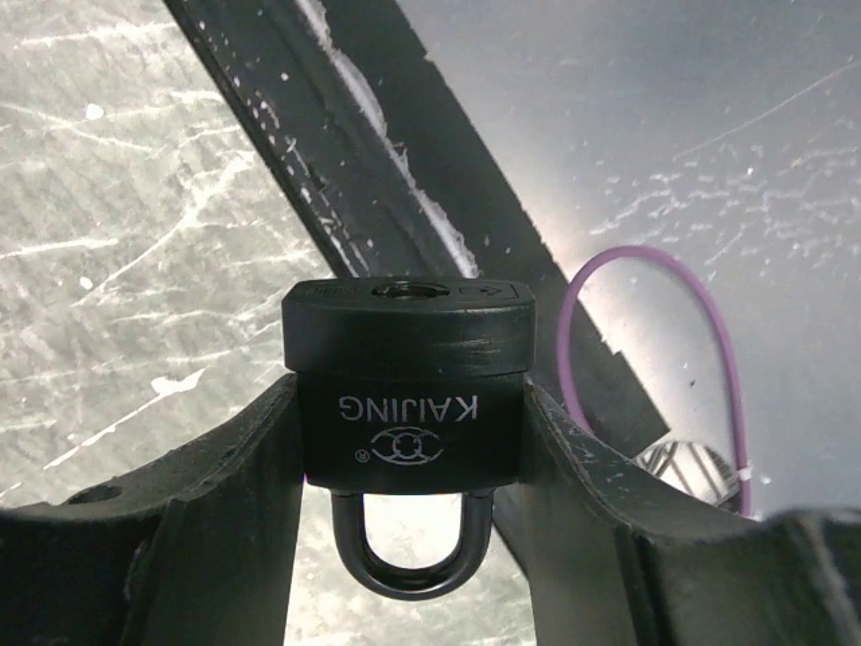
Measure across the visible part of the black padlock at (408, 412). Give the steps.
Real span ~ 8.5 cm
Edge pixels: (408, 279), (408, 598)
Apparent span = 598 - 279 = 319 px
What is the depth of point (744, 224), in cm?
39.4
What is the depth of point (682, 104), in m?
0.389
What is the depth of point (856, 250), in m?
0.402
